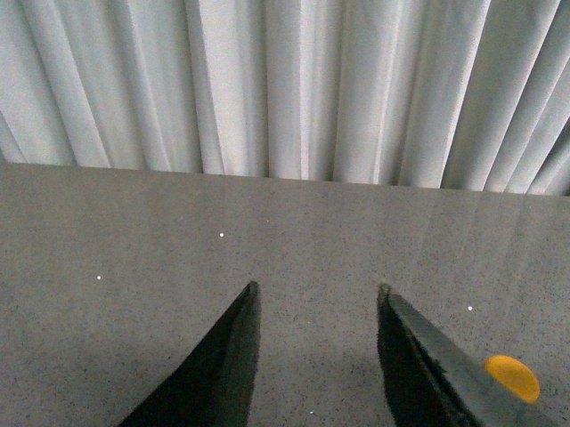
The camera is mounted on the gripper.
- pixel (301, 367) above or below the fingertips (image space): Below.
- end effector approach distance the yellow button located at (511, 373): 9.7 centimeters.
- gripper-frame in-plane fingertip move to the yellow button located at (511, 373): 16.6 centimeters right; 16.9 centimeters down.
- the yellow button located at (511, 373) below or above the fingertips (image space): Below.
